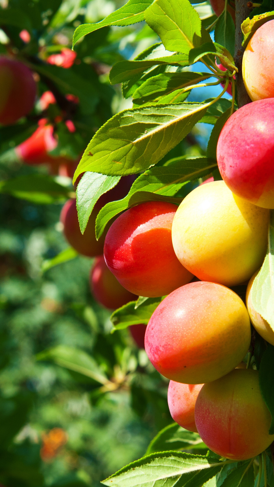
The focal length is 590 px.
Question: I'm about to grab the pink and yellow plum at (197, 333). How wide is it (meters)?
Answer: 0.040m

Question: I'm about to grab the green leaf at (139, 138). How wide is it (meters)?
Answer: 0.024m

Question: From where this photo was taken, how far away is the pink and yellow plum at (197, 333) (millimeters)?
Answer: 212mm

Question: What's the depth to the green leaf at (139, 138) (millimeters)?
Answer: 232mm

